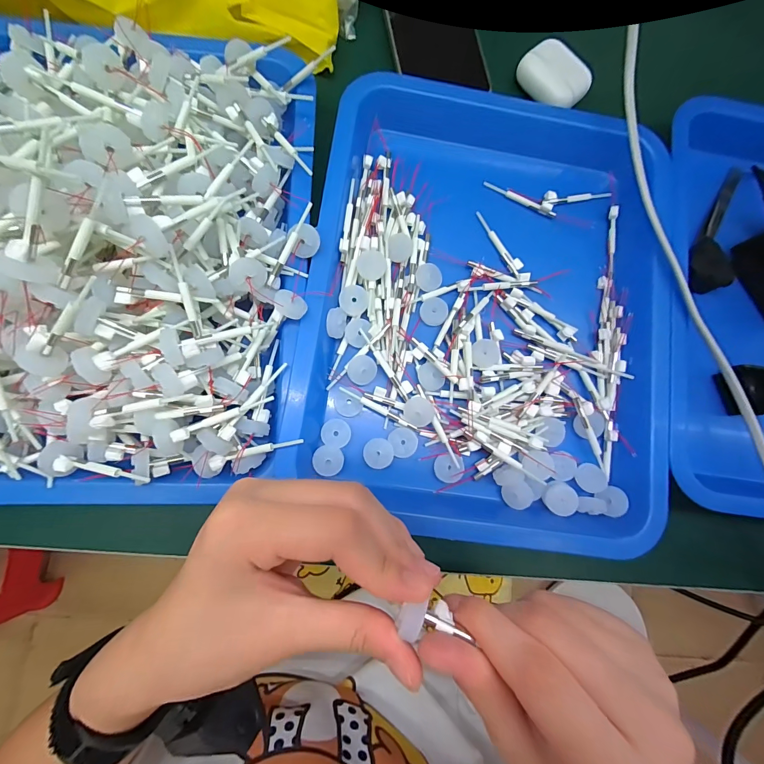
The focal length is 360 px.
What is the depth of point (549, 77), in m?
0.297
